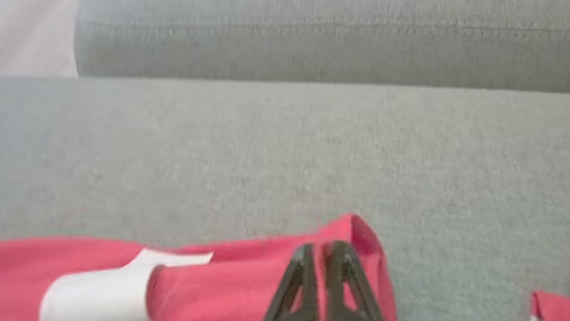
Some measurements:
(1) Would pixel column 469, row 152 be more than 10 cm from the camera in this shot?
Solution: Yes
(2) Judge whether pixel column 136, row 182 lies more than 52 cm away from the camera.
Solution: No
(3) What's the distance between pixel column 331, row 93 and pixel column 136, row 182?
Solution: 12 cm
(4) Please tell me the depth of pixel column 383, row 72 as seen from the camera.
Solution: 38 cm
